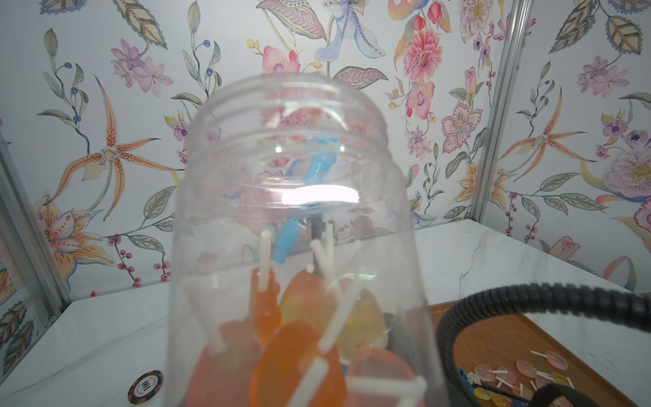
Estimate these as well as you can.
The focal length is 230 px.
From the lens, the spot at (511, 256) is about 24 in away.
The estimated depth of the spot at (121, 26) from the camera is 16 in.
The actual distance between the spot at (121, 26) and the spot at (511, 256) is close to 38 in.
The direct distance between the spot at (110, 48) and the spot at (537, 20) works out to 41 in.
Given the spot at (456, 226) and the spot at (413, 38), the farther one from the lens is the spot at (456, 226).
